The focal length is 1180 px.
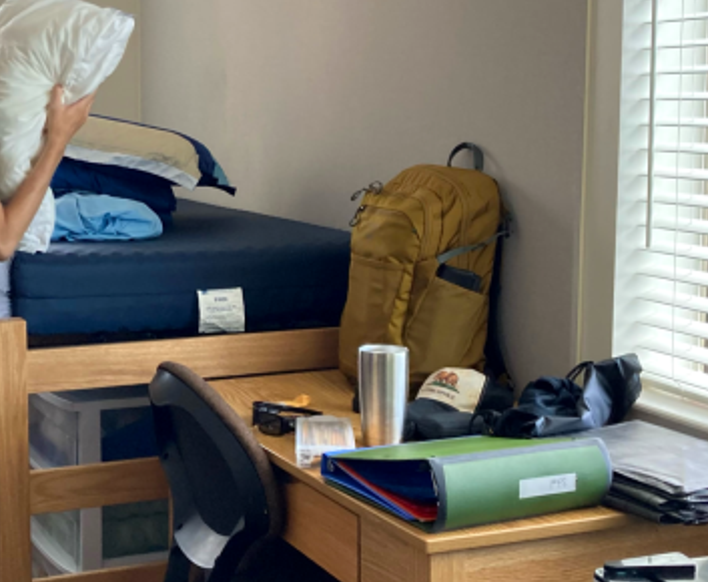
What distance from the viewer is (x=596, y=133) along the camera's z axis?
202 cm

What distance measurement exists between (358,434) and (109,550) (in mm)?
1059

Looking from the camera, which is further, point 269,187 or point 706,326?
point 269,187

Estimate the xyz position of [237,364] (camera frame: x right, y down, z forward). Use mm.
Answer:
(-238, 150, 2429)

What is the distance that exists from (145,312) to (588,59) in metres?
1.00

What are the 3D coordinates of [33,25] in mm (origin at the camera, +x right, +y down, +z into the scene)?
(-635, -526, 2338)

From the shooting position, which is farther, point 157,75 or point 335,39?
point 157,75

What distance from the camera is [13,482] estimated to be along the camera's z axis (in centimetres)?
232

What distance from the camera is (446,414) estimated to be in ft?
6.24

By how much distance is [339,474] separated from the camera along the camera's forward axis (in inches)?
66.5

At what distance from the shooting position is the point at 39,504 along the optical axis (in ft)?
7.79

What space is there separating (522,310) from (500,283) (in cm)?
9

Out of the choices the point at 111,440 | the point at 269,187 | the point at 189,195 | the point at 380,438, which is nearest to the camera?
the point at 380,438

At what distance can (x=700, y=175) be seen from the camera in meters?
1.87

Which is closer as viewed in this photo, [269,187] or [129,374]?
[129,374]

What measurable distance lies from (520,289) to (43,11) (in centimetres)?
110

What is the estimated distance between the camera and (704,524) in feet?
5.41

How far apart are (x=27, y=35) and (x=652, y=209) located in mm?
1254

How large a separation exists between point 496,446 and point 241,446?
39cm

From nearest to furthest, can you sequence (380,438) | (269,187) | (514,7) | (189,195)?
(380,438) → (514,7) → (269,187) → (189,195)

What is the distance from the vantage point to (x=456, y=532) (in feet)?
4.96

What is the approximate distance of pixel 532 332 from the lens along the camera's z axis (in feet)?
7.31

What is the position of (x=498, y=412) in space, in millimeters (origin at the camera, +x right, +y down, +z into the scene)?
(223, 187, 1824)
